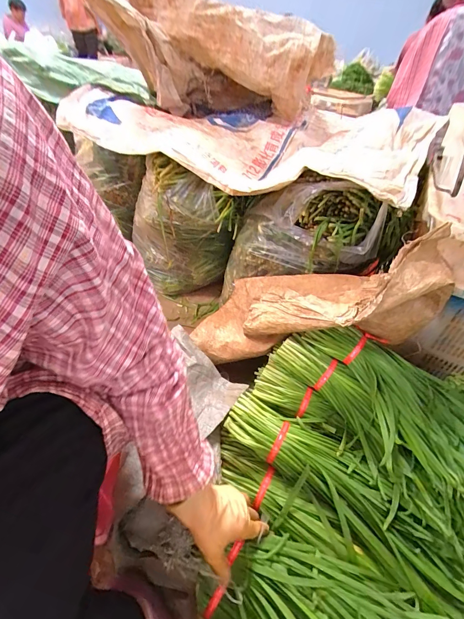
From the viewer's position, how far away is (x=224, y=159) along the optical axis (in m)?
0.76

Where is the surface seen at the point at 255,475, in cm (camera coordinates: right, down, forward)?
(4.3, 29.4, 55.4)

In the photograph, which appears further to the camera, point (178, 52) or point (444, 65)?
point (444, 65)

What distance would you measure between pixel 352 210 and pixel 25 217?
1.984ft

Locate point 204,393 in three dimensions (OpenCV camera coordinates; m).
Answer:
(-0.056, 0.167, 0.623)

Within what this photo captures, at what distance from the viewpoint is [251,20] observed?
28.78 inches

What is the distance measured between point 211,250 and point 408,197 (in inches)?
21.59

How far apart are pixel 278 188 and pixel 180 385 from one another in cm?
45.4

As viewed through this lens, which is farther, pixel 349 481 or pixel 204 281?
pixel 204 281

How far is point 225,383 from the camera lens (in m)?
0.65

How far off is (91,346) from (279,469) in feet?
1.47

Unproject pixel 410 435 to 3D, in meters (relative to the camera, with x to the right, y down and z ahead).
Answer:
(0.311, 0.220, 0.544)

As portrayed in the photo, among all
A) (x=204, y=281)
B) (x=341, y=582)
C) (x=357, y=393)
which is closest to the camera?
(x=341, y=582)

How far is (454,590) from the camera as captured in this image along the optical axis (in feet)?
1.40

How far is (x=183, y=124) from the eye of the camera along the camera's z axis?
793mm

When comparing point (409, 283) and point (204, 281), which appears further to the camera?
point (204, 281)

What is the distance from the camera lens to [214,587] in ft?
1.55

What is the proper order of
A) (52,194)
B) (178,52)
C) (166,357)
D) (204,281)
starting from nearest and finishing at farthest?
(52,194) < (166,357) < (178,52) < (204,281)

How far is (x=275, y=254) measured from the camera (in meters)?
0.73

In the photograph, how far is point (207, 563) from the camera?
42.0cm

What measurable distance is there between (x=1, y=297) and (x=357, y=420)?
0.59 m

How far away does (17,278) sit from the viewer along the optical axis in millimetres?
155

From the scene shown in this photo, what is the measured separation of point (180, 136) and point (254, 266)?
0.35 metres
